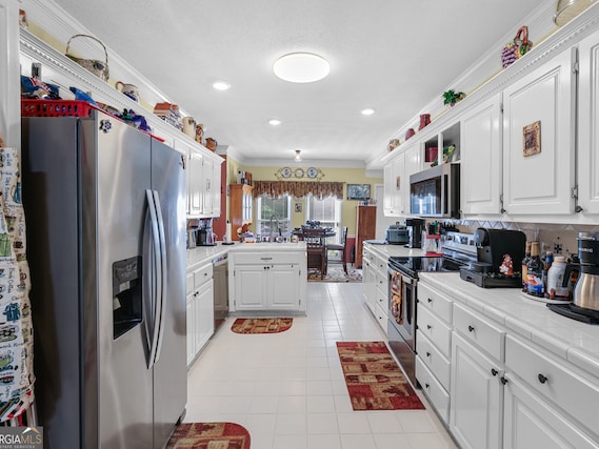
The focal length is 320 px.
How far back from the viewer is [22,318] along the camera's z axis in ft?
3.20

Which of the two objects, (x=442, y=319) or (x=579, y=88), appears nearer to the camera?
(x=579, y=88)

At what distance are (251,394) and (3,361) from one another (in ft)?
5.55

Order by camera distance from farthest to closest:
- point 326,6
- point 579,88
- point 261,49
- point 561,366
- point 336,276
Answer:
point 336,276
point 261,49
point 326,6
point 579,88
point 561,366

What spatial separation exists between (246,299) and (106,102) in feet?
8.28

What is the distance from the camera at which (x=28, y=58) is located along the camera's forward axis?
65.6 inches

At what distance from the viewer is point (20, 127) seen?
105 centimetres

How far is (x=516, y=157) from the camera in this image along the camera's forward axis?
1.74m

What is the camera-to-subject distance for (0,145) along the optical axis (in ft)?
3.16

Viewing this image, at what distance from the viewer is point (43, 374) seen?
1.14 metres

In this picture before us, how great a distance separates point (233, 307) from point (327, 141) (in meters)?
3.18

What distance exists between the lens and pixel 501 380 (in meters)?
1.29

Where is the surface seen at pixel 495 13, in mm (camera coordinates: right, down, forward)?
(1180, -1272, 1857)

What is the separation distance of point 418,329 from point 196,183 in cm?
272

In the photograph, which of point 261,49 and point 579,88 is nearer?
point 579,88

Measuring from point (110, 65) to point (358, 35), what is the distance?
186cm

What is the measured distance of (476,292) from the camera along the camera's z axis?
1.64m

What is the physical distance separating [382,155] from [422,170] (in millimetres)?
3051

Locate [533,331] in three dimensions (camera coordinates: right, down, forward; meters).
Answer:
(0.85, 0.39, 1.12)

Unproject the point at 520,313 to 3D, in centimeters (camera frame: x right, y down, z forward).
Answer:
(93, 38, 129)

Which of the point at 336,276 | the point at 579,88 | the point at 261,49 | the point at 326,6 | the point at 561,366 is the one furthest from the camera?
the point at 336,276

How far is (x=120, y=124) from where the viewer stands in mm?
1262

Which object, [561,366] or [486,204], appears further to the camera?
[486,204]
